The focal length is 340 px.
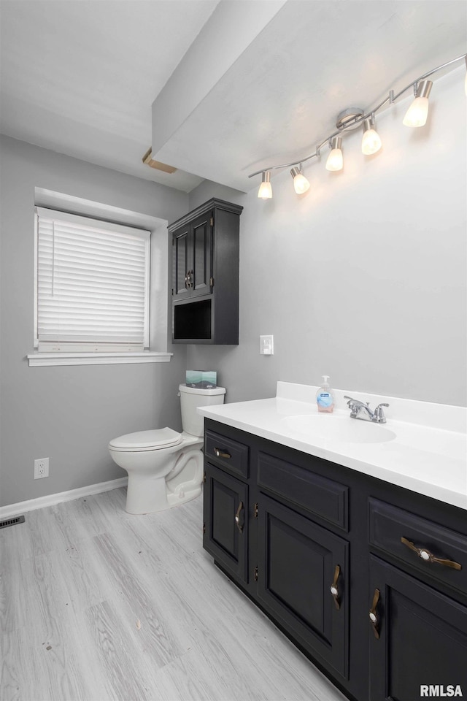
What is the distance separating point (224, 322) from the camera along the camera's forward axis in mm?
2354

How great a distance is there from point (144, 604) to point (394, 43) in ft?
7.88

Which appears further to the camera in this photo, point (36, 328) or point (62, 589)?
point (36, 328)

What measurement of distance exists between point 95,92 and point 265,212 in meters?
1.15

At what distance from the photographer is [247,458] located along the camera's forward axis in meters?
1.46

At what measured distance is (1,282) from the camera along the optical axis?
7.30ft

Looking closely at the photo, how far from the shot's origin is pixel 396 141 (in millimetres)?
1463

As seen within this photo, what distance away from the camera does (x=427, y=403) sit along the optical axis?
135 centimetres

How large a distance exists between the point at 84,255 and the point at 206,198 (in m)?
1.10

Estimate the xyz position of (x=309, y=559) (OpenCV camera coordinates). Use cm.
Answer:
(26, 71, 117)

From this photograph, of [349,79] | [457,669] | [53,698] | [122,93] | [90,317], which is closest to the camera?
[457,669]

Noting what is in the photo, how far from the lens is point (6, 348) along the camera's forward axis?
7.39 ft

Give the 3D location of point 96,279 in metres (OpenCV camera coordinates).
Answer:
(-1.13, -0.59, 2.81)

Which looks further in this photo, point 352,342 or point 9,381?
point 9,381

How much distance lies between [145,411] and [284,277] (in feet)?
5.40

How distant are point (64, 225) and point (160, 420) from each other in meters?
1.76

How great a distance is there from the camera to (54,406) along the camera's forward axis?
2455 mm

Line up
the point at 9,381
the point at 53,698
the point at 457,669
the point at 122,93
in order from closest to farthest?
1. the point at 457,669
2. the point at 53,698
3. the point at 122,93
4. the point at 9,381

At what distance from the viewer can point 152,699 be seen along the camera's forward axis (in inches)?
43.5

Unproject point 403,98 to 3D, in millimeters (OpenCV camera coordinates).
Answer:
(706, -1049, 1421)

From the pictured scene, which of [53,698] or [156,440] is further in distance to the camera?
[156,440]

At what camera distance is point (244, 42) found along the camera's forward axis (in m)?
1.24

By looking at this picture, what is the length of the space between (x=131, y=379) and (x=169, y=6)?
2.25 meters
